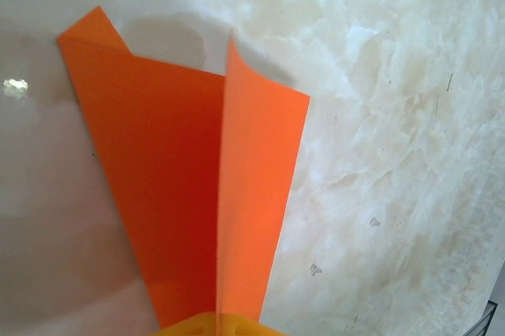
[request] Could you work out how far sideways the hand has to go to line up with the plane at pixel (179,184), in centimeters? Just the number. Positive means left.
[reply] +1.3
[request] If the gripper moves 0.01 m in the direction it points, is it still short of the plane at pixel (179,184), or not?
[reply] yes
